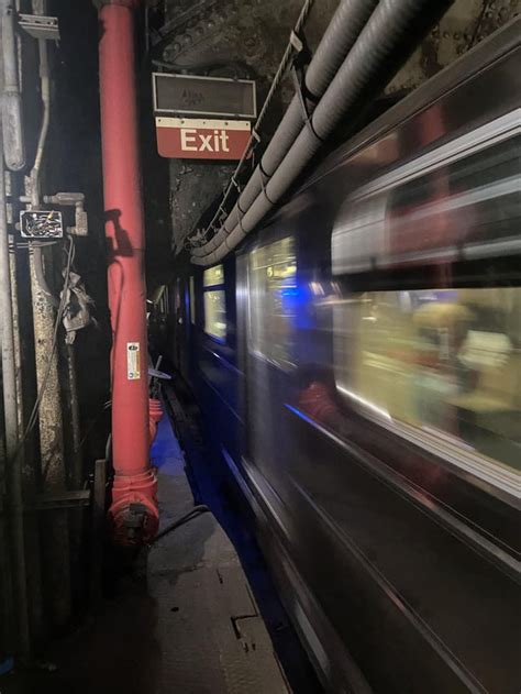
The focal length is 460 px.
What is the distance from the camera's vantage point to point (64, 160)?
3.01 metres

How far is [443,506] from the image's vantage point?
1.45 m

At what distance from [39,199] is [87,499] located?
1.69 m

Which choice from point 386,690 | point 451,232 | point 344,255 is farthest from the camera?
point 344,255

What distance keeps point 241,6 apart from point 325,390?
9.87 ft

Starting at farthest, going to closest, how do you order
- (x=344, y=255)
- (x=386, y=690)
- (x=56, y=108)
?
(x=56, y=108) → (x=344, y=255) → (x=386, y=690)

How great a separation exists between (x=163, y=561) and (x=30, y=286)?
78.1 inches

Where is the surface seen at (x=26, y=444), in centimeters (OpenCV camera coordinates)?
(-128, 53, 254)

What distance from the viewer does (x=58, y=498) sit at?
261 cm

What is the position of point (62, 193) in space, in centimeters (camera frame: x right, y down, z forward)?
(-114, -88, 267)

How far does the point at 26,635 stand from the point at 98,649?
384 millimetres

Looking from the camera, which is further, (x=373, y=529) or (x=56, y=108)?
(x=56, y=108)

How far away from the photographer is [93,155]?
3410 mm

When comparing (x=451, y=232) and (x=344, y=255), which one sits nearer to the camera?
(x=451, y=232)

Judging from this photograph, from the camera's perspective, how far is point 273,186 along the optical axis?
2430mm

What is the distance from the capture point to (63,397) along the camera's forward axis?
2707mm

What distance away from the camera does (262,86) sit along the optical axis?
3607 mm

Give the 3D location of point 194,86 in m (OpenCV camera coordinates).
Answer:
(-0.50, -1.95, 3.47)

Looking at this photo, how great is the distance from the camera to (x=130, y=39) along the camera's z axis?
9.80 ft

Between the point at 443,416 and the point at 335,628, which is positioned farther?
the point at 335,628

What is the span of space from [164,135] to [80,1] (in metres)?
0.97

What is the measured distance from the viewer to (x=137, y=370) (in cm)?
313

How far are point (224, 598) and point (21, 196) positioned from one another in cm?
256
